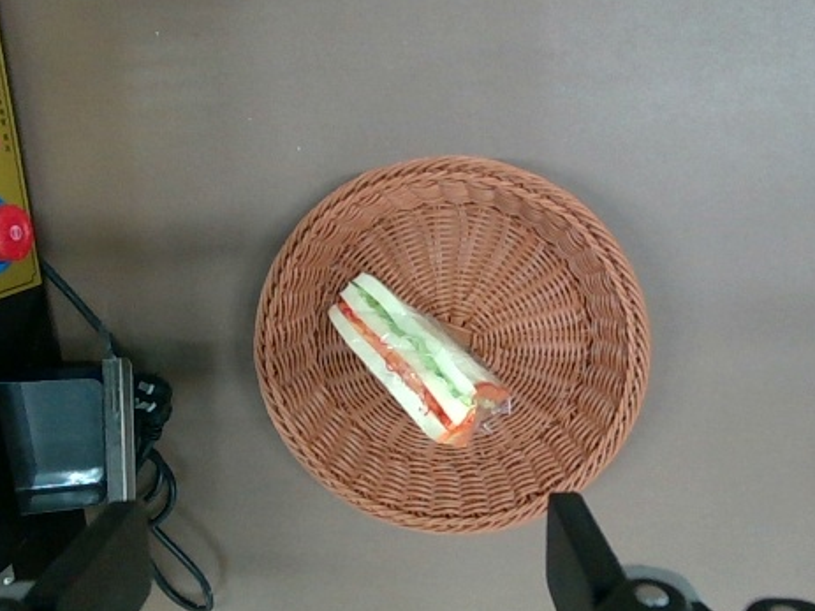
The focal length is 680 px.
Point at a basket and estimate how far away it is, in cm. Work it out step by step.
Pixel: (477, 240)
Endpoints: (256, 344), (648, 344)
Apparent size = 648 − 256 = 392 px
True size ≈ 29.1 cm
Distance = focal length × true size ÷ apparent size = 680 × 29.1 ÷ 392 = 50.5 cm
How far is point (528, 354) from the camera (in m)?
0.548
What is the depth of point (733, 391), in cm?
55.8
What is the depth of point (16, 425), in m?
0.520
